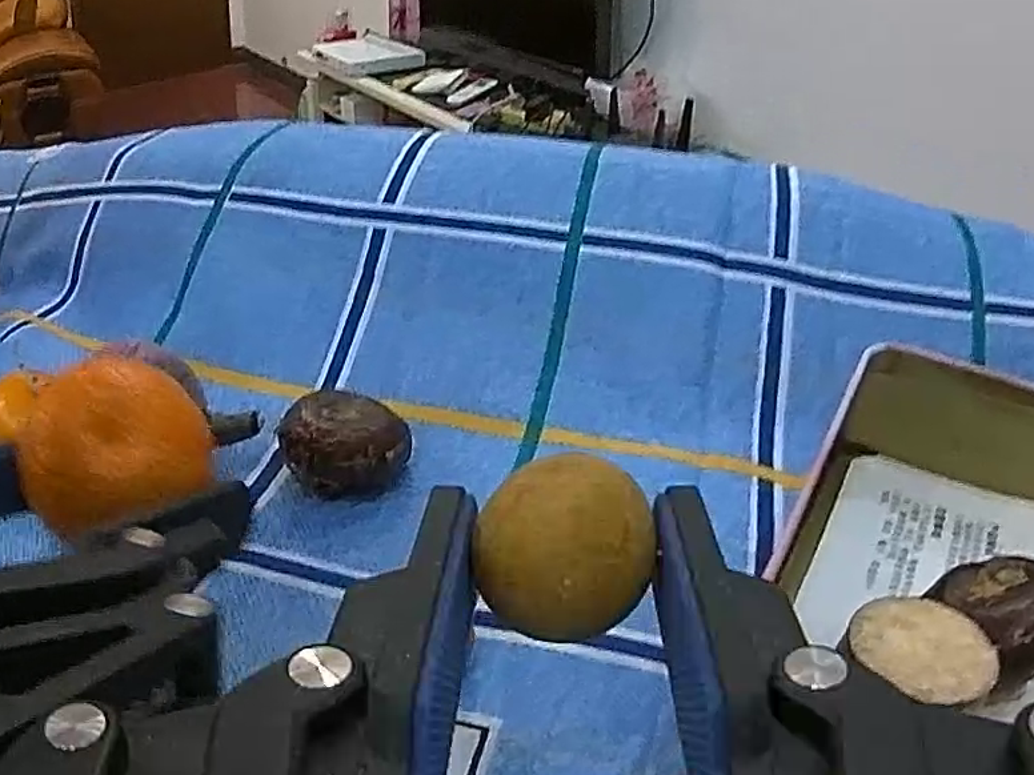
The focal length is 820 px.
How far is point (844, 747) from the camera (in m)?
0.063
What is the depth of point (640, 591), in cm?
10.8
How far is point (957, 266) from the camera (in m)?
0.288
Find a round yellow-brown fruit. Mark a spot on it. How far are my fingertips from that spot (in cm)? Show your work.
Where the fingertips would meet: pixel (564, 526), depth ~ 12.9 cm
Round yellow-brown fruit: pixel (565, 546), depth ~ 10.5 cm
Forward = object depth - fingertip depth = 10.5 - 12.9 = -2.4 cm
Right of the fingertips ~ 0.0 cm
Down from the fingertips ~ -0.4 cm
Distance = sqrt(forward**2 + right**2 + down**2) = sqrt((-2.4)**2 + 0.0**2 + (-0.4)**2) = 2.4 cm
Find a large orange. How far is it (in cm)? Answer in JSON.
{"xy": [115, 444], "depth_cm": 15.1}
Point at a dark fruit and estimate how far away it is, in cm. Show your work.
Position in the image: (344, 444)
Opposite edges: (279, 444), (411, 444)
Size in pixels = 411 - 279 = 132 px
Physical size ~ 4.0 cm
Depth = focal length * physical size / size in pixels = 820 * 4.0 / 132 = 24.8 cm
